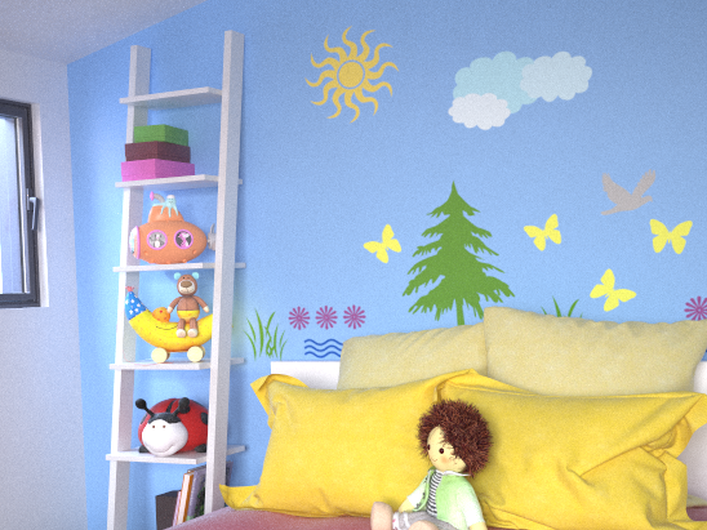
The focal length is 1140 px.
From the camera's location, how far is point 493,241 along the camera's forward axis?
3342 millimetres

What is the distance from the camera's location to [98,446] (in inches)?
156

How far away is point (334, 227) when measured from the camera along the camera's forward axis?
3562mm

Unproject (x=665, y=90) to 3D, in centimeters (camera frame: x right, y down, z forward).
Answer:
(84, -47, 314)

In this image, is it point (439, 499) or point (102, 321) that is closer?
point (439, 499)

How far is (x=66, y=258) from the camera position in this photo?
13.0ft

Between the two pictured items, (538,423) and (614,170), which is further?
(614,170)

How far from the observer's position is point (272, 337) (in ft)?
12.0

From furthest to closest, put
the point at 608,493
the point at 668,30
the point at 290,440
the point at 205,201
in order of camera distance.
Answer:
the point at 205,201 → the point at 668,30 → the point at 290,440 → the point at 608,493

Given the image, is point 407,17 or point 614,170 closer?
point 614,170

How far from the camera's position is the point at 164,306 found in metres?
3.84

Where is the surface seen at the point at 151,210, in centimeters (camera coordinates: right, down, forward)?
(-64, -17, 359)

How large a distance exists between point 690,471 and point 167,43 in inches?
84.2

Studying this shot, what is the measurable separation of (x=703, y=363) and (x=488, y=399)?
66cm

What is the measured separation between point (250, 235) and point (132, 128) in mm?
525

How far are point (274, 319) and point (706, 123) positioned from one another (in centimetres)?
143

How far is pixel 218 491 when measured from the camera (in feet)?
11.3

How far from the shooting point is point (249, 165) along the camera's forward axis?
3694 millimetres

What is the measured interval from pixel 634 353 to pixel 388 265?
88 cm

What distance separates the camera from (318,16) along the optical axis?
11.8ft

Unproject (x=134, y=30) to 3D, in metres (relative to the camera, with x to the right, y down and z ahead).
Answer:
(-0.73, -0.78, 3.85)

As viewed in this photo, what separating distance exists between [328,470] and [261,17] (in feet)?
5.20

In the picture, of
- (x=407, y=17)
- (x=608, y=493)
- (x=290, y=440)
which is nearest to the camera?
(x=608, y=493)
